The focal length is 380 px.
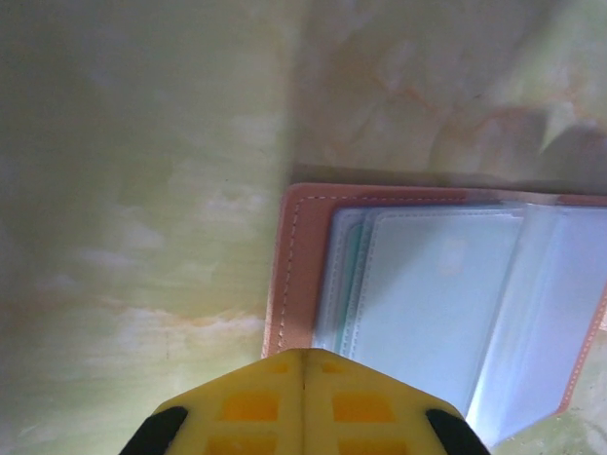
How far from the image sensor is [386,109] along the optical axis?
0.096m

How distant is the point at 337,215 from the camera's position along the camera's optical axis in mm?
93

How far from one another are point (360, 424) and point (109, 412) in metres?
0.063

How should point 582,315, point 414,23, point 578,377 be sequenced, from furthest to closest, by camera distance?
point 578,377 → point 582,315 → point 414,23

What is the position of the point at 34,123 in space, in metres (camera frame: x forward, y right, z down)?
(0.066, -0.047, -0.018)

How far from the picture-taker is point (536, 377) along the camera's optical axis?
6.04 inches

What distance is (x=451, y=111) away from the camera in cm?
10.5

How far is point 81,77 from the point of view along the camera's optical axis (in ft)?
0.218

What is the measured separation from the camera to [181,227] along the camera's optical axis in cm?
8.3

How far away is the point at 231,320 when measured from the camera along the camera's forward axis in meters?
0.095

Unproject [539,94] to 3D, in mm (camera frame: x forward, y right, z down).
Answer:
(118, 73, -41)

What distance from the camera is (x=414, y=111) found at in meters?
0.100

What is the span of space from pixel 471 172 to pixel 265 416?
9.0 centimetres

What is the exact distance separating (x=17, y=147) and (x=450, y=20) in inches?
3.93

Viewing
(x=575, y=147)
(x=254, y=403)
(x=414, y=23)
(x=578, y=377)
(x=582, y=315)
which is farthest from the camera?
(x=578, y=377)

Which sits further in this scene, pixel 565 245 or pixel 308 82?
pixel 565 245

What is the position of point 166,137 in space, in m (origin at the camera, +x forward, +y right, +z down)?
(0.076, -0.027, -0.018)

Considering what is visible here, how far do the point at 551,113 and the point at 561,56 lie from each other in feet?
0.055

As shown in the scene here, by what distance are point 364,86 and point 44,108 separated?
0.066 meters

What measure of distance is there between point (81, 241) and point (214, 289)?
0.100ft

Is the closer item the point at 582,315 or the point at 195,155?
the point at 195,155

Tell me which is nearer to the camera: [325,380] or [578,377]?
[325,380]

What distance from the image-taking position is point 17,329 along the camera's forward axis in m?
0.075
